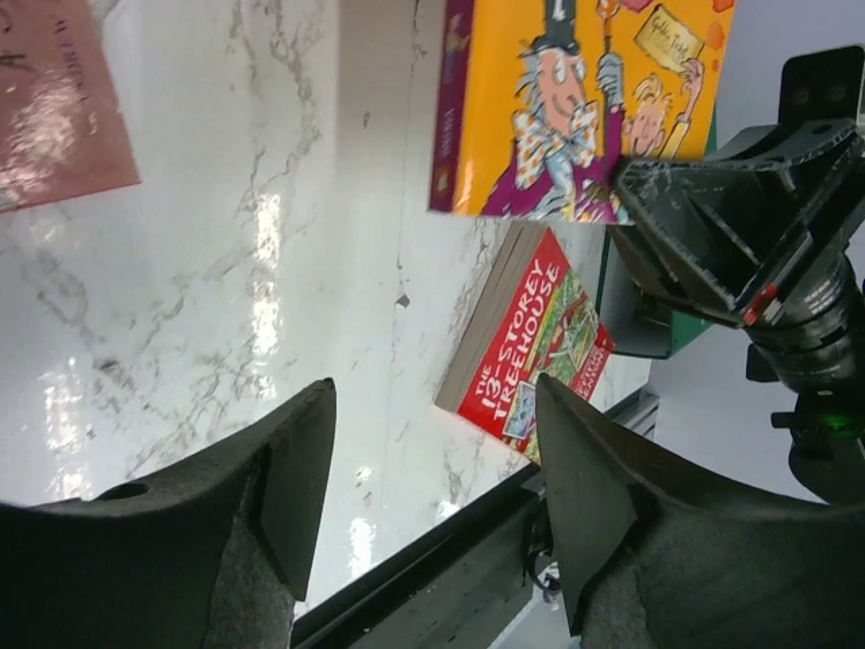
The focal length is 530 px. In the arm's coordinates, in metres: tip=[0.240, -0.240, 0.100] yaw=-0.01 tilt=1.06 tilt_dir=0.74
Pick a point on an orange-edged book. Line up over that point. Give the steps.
Orange-edged book: pixel (557, 88)
Spot straight below the gripper: (245, 340)
Gap right in the image ≈ 0.064 m
Gap up in the image ≈ 0.089 m
Image right, in the arm's axes = (cos(yaw), sin(yaw)) = (cos(-0.01), sin(-0.01)) = (1.000, -0.010)
Image up, in the arm's axes = (-sin(yaw), cos(yaw)) = (0.010, 1.000)
Move = gap right · image right + gap up · image up = 0.064 · (1.000, -0.010) + 0.089 · (0.010, 1.000) = (0.065, 0.088) m
Goal = tip + move = (0.240, -0.240) + (0.065, 0.088) = (0.305, -0.152) m
Length of the move = √(0.065² + 0.088²) = 0.109 m
Lined up before moving (within 0.02 m)? 0.109 ≥ 0.02, so no
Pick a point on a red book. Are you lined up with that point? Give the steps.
Red book: pixel (64, 141)
Spot straight below the gripper: (245, 340)
Gap right in the image ≈ -0.053 m
Gap up in the image ≈ 0.069 m
Image right, in the arm's axes = (cos(yaw), sin(yaw)) = (cos(-0.01), sin(-0.01)) = (1.000, -0.010)
Image up, in the arm's axes = (-sin(yaw), cos(yaw)) = (0.010, 1.000)
Move = gap right · image right + gap up · image up = -0.053 · (1.000, -0.010) + 0.069 · (0.010, 1.000) = (-0.052, 0.070) m
Goal = tip + move = (0.240, -0.240) + (-0.052, 0.070) = (0.188, -0.170) m
Length of the move = √((-0.052)² + 0.070²) = 0.087 m
Lined up (within 0.02 m)? 0.087 ≥ 0.02, so no
